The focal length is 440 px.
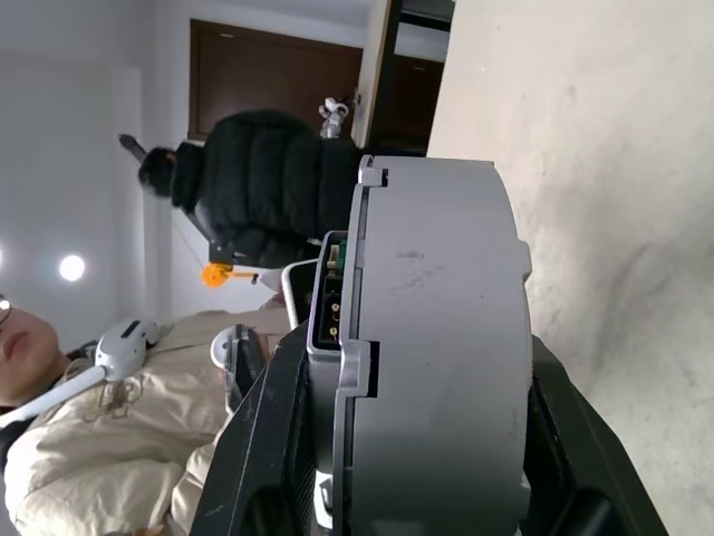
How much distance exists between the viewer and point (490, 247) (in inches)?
2.79

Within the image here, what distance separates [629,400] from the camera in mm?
184

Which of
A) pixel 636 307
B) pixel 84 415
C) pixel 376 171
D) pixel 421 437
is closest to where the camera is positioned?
pixel 421 437

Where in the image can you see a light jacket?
(124, 448)

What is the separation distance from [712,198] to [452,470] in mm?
160

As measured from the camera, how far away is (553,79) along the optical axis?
274 millimetres

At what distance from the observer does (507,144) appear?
33.1cm

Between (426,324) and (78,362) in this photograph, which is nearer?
(426,324)

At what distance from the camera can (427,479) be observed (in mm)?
61

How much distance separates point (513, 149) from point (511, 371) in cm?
29.2

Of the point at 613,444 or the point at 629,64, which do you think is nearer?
the point at 613,444

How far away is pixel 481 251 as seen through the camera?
0.231ft

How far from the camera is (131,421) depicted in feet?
2.495

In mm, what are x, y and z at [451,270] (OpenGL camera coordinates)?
(16, -1, -69)

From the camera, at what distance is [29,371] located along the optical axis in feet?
2.510

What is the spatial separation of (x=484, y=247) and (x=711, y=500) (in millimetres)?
148

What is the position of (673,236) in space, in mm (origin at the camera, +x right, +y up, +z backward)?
(127, 12, -171)
